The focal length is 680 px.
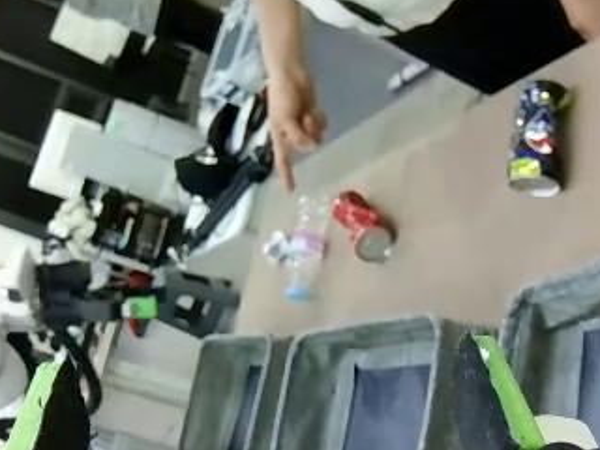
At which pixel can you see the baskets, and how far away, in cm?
[531, 330], 55.7 cm

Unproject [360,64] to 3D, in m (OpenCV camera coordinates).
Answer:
(0.311, -0.796, 3.367)

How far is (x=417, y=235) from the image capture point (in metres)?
0.848

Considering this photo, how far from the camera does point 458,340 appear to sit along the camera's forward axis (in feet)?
2.070

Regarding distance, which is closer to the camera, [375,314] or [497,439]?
[497,439]

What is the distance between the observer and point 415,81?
2856 millimetres

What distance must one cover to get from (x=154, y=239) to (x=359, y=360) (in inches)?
159.73

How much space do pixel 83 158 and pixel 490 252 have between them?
409.3cm

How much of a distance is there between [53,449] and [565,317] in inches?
19.85

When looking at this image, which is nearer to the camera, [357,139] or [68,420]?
[68,420]

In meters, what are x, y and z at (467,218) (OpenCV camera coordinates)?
(0.190, -0.006, 0.765)

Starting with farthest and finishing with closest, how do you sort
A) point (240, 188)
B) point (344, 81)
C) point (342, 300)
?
point (344, 81), point (240, 188), point (342, 300)

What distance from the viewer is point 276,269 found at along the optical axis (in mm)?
1211

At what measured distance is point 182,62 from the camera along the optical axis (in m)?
5.386

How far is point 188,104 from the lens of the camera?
5.300m

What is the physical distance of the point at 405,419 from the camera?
2.406 feet

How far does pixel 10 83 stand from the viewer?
18.212 feet

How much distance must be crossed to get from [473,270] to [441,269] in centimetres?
5.8
